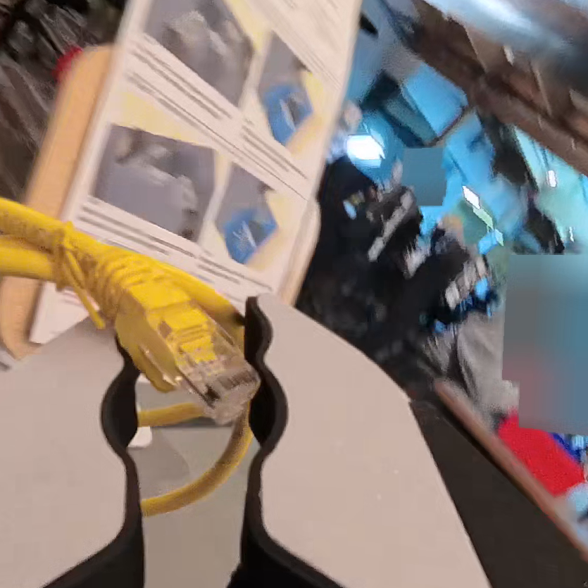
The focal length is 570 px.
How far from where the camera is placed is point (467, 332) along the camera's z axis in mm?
2437

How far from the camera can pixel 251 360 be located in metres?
0.120

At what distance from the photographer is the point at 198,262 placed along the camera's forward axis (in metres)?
0.500

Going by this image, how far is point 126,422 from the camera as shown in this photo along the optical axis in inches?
3.82

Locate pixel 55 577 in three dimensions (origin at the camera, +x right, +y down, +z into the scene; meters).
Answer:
(-0.028, 0.033, 0.059)

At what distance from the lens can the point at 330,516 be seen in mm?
73

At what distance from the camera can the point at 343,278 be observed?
4189 mm

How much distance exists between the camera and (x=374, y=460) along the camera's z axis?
8.3cm

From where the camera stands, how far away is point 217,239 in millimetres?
514

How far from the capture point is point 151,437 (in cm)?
62.4

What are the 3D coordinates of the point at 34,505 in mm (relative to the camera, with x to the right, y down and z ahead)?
(-35, 28, 68)
